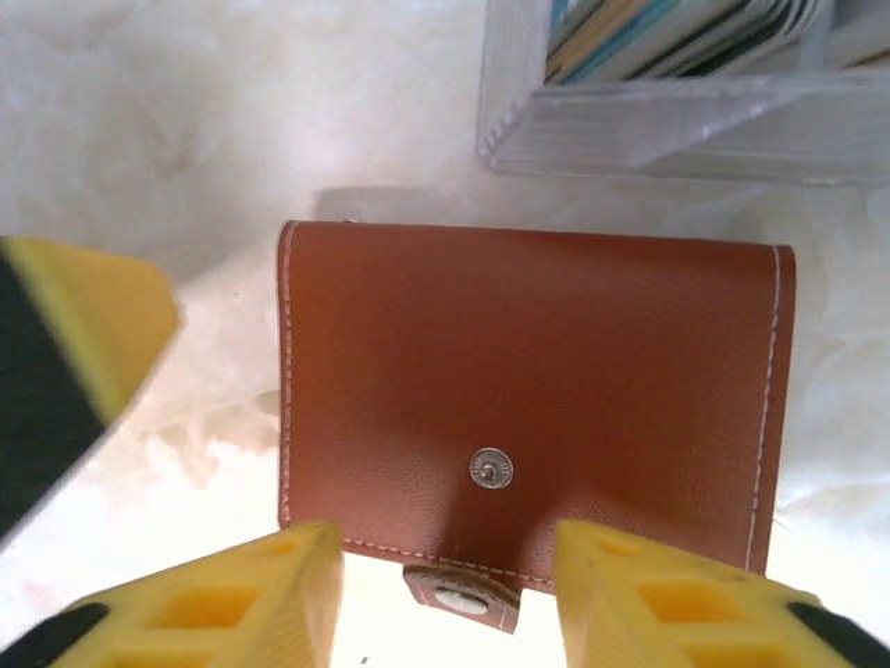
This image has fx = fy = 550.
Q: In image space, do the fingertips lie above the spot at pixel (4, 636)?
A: yes
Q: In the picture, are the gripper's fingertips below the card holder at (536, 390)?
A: yes
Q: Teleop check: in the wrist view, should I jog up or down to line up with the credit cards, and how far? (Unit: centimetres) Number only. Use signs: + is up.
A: +7.7
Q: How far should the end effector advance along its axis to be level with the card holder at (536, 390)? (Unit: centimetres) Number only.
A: 2.4
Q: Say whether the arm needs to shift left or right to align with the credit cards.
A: right
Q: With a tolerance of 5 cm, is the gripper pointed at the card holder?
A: yes
